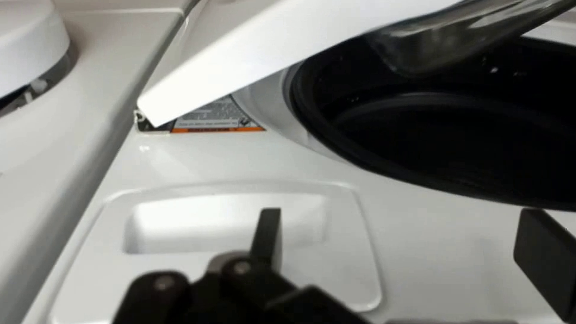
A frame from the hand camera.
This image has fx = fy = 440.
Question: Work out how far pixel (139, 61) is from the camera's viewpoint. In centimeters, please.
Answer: Around 46.8 centimeters.

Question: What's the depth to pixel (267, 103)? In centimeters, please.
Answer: Maybe 39.1 centimeters.

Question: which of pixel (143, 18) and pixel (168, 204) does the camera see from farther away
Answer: My answer is pixel (143, 18).

